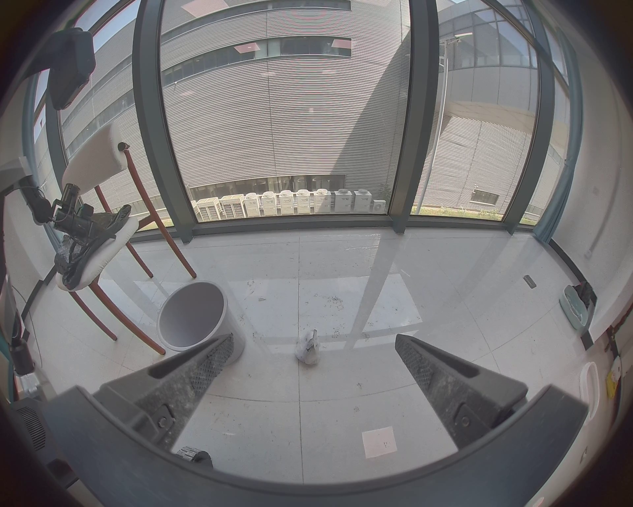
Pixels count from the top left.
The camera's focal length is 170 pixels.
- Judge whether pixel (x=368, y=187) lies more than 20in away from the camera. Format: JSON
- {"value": true}
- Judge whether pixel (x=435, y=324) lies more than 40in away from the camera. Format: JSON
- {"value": false}
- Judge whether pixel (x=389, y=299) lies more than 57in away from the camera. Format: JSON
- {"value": false}
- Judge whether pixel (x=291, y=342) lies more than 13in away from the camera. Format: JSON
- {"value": true}
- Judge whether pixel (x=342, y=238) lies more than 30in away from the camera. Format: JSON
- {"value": true}
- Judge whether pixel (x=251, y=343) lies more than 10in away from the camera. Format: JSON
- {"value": true}
